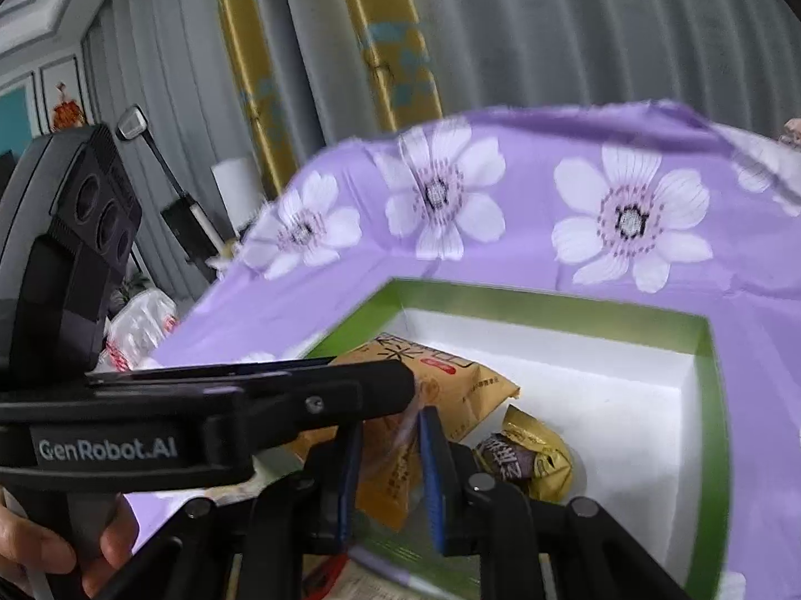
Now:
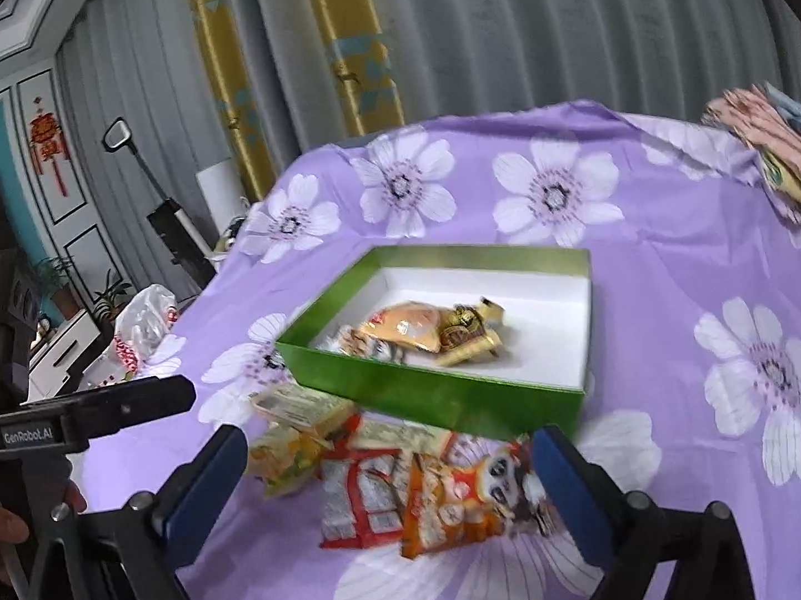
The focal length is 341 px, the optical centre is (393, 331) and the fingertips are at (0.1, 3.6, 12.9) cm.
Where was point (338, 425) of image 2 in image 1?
[315, 566]
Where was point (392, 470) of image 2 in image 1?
out of view
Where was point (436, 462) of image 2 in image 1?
out of view
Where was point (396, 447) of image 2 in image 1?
out of view
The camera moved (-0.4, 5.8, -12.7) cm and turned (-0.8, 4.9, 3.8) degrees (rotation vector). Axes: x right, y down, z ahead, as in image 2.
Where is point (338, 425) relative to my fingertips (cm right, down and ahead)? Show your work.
Match in image 1: (315, 566)
Lens distortion: too large to triangulate
Estimated depth ≈ 28.1 cm
Right of the camera ≈ -4.7 cm
Down from the camera ≈ 8.1 cm
From the fingertips = (right, down, depth) − fingertips = (-4.7, 8.1, 28.1) − (0.1, 3.6, 12.9) = (-4.8, 4.5, 15.2) cm
Between the fingers? no
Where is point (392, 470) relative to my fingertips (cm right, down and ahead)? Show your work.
Match in image 1: out of view, so can't triangulate
Estimated depth ≈ 23.5 cm
Right of the camera ≈ -0.1 cm
Down from the camera ≈ 10.2 cm
From the fingertips = (right, down, depth) − fingertips = (-0.1, 10.2, 23.5) − (0.1, 3.6, 12.9) = (-0.2, 6.6, 10.6) cm
Between the fingers? no
